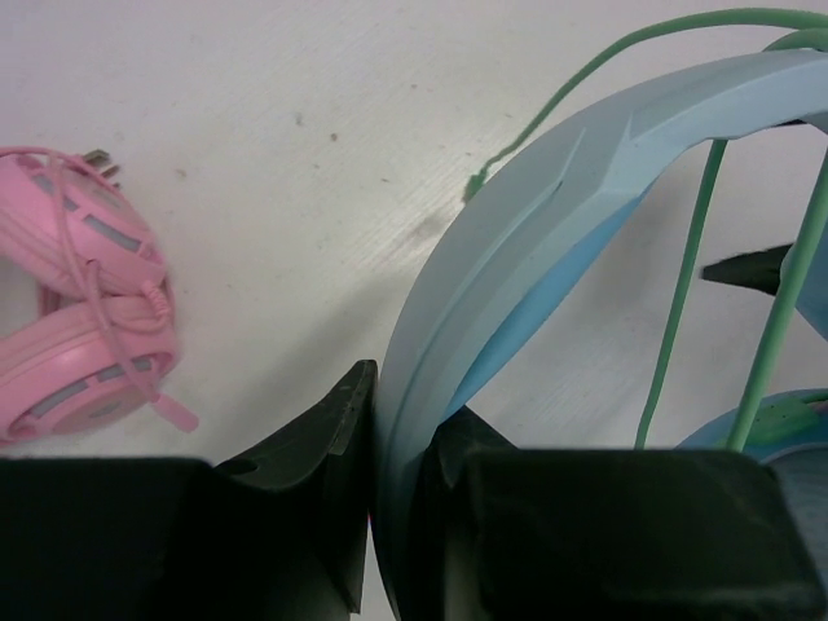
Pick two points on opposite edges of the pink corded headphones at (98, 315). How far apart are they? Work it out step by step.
Real size ≈ 15.8 cm
Endpoints: (98, 172), (98, 426)
Size in the image = 426 - 172 = 254 px
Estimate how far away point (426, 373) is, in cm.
8.6
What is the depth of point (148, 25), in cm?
33.9
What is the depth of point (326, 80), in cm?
35.7
